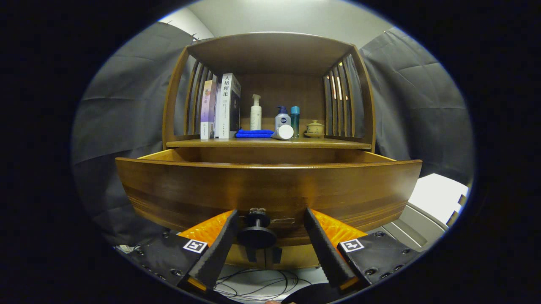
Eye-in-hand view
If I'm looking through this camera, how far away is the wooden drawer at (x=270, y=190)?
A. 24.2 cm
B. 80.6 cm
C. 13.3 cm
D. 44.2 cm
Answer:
C. 13.3 cm
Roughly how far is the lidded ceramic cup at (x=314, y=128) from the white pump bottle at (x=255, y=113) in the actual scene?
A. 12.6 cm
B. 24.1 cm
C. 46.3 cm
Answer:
B. 24.1 cm
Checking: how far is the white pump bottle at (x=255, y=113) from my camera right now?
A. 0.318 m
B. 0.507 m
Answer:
B. 0.507 m
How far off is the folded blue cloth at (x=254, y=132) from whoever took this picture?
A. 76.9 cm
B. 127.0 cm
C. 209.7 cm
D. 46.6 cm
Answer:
D. 46.6 cm
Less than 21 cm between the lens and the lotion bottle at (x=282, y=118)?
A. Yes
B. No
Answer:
B. No
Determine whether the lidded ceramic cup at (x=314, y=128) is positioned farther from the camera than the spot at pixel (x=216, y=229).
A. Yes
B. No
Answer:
A. Yes
